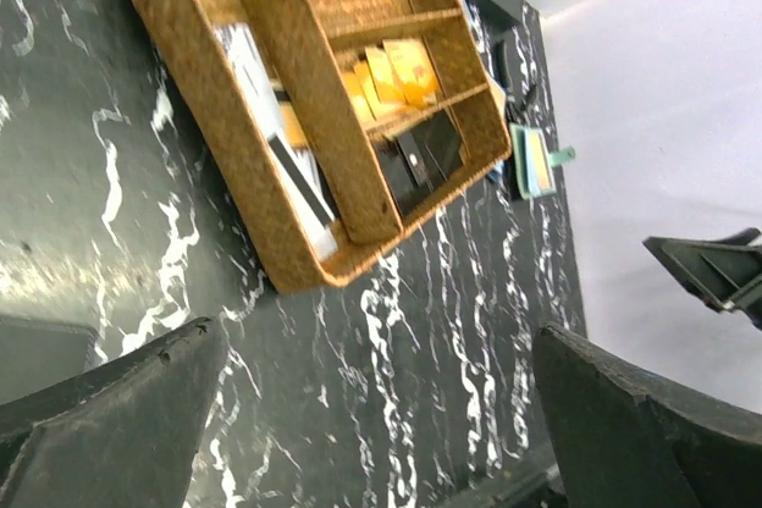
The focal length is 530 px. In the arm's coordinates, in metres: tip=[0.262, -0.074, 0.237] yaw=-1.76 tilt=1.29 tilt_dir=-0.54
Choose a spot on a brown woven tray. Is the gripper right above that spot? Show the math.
Brown woven tray: pixel (299, 21)
Where the gripper would land: (64, 360)
Gap right in the image ≈ 0.110 m
Gap up in the image ≈ 0.257 m
Image right, in the arm's axes = (cos(yaw), sin(yaw)) = (cos(-1.76), sin(-1.76)) = (-0.188, -0.982)
Image up, in the arm's axes = (-sin(yaw), cos(yaw)) = (0.982, -0.188)
Move = gap right × image right + gap up × image up = 0.110 × (-0.188, -0.982) + 0.257 × (0.982, -0.188) = (0.232, -0.156) m
New position = tip + move = (0.262, -0.074) + (0.232, -0.156) = (0.494, -0.230) m
Length of the move = √(0.232² + (-0.156)²) = 0.280 m
Lined up (within 0.02 m)? 0.280 ≥ 0.02, so no
